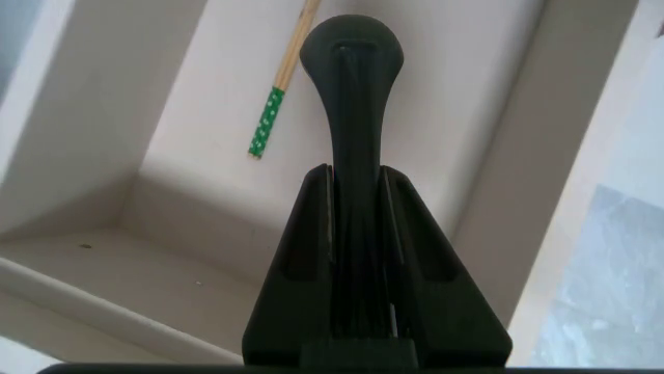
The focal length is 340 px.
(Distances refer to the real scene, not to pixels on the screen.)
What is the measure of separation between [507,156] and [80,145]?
0.327m

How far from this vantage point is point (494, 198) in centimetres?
26.3

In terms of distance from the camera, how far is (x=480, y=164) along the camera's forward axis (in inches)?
12.23

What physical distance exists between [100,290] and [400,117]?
26.9cm

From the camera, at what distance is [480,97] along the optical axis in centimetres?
31.4

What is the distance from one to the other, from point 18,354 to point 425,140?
31.0cm

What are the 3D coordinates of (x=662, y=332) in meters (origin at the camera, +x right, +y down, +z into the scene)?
(0.648, 0.288, 0.658)

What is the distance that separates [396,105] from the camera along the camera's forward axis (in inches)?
12.44

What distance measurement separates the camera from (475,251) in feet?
0.840

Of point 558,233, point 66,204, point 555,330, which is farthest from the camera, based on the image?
point 555,330

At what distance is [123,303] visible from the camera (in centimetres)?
20.7

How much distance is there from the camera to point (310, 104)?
0.930 feet

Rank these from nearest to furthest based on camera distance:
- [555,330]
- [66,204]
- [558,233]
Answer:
[558,233], [66,204], [555,330]

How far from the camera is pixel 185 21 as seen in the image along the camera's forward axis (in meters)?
0.297

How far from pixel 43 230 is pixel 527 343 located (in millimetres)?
325

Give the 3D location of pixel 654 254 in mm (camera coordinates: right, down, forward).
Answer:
(612, 130, 636)

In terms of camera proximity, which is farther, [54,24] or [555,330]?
[555,330]

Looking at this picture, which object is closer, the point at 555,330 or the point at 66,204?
the point at 66,204

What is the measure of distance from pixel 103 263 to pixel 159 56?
0.173m

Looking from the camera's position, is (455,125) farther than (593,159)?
Yes

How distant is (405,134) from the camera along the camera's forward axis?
0.317m

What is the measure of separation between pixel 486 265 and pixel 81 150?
30.3 centimetres

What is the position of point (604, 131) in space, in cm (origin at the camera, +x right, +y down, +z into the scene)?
(15.6, -3.1, 19.1)
